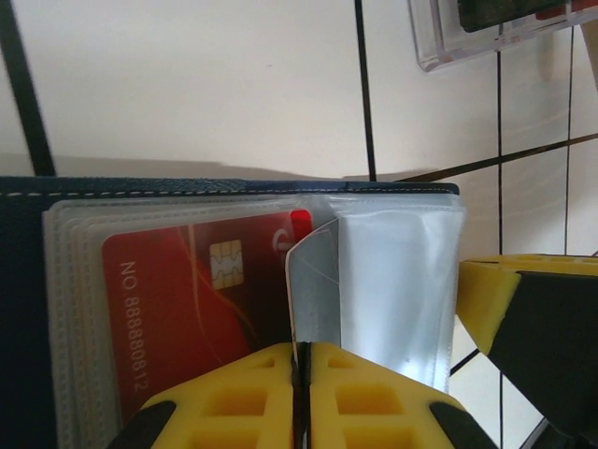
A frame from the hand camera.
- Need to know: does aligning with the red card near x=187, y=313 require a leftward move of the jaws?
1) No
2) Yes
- 2)
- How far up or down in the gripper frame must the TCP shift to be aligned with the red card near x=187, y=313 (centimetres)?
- 1.9 centimetres up
